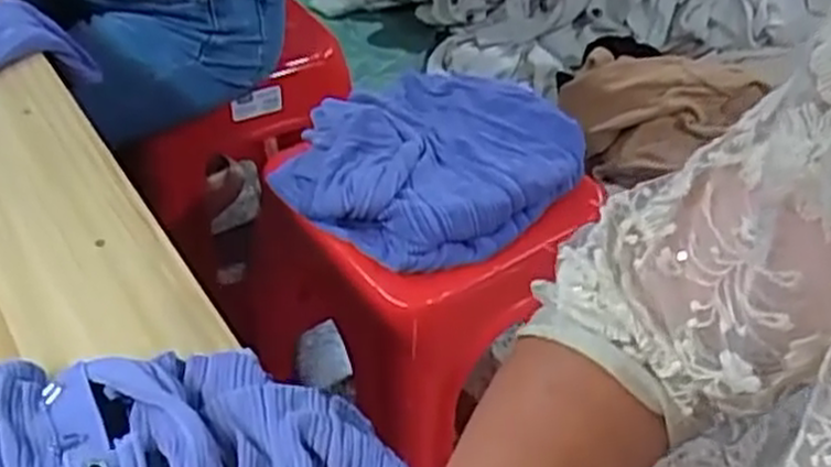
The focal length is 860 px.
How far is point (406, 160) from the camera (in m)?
0.891
